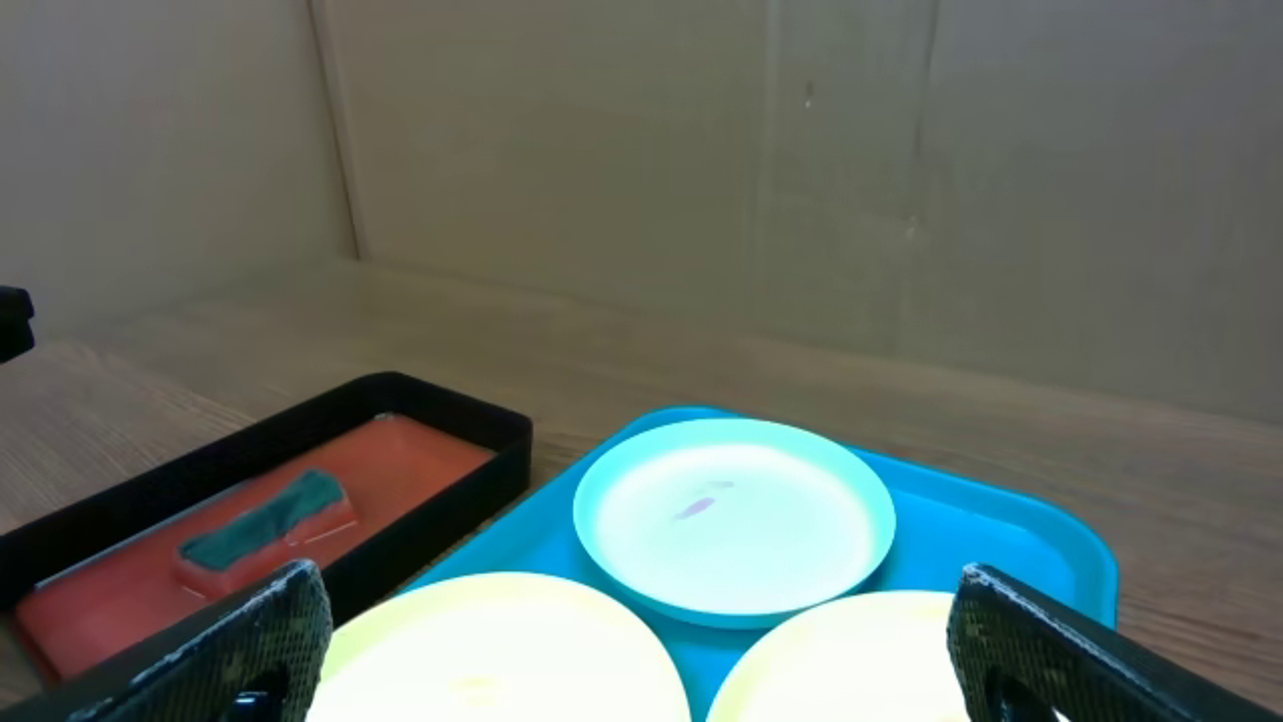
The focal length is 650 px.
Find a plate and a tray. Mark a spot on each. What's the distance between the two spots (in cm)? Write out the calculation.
Plate: at (736, 514), depth ~ 40.0 cm
Tray: at (969, 522), depth ~ 38.5 cm
Difference in the image plane ~ 13.7 cm
Depth difference = 40.0 - 38.5 = 1.5 cm
Straight-line distance = sqrt(difference in the image plane**2 + depth difference**2) = sqrt(13.7**2 + 1.5**2) = 13.8 cm
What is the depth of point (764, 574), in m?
0.35
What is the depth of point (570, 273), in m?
0.80
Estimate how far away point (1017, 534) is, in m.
0.37
